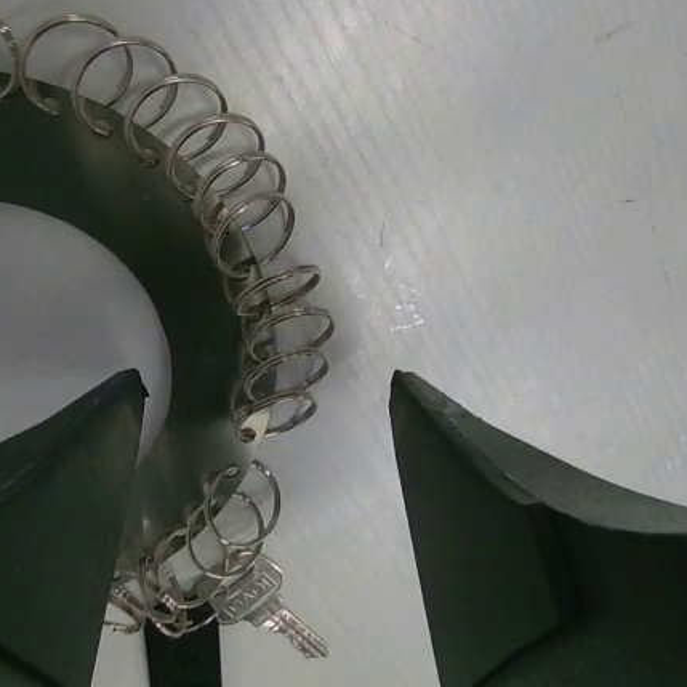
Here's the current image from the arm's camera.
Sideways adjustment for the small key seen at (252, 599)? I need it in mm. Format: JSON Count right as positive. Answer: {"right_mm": -4}
